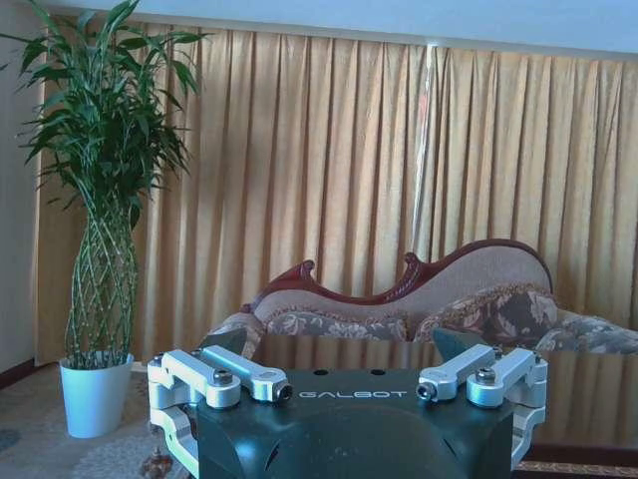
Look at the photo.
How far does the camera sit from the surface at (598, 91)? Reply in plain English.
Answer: About 8.9 feet.
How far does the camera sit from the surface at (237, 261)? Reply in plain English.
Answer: About 8.8 feet.
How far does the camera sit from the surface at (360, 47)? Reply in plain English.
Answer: About 8.6 feet.
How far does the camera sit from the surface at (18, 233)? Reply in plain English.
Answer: About 7.9 feet.
